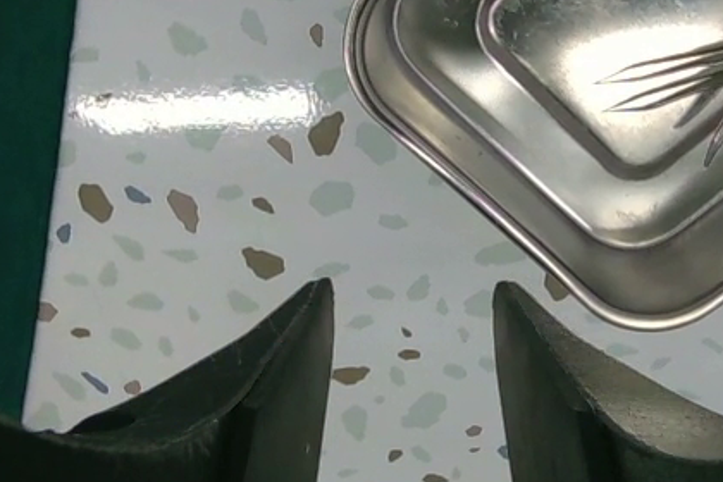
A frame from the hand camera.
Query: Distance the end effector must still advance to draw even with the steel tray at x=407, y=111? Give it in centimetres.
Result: 9.0
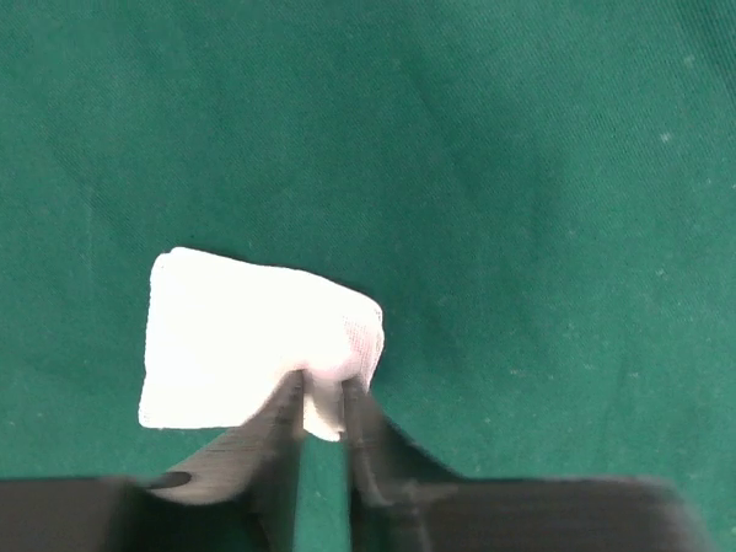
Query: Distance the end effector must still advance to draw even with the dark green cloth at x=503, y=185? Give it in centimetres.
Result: 2.5
